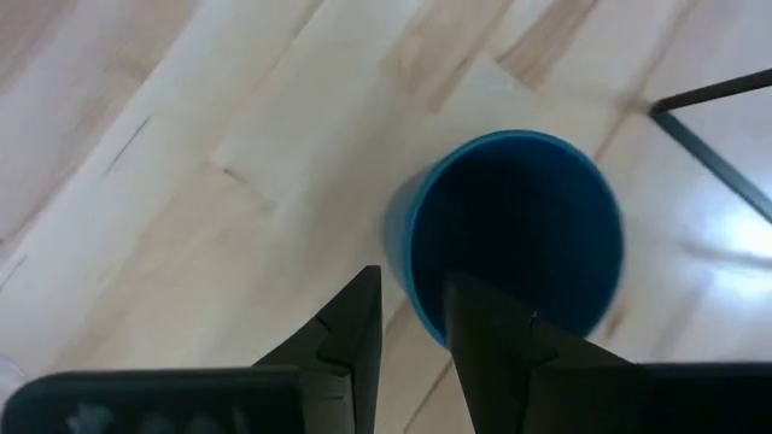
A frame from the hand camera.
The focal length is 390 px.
How far is the thin black bar at <714, 93> from the end effector fingertips, in centimeters? Just the number.
Answer: 22.2
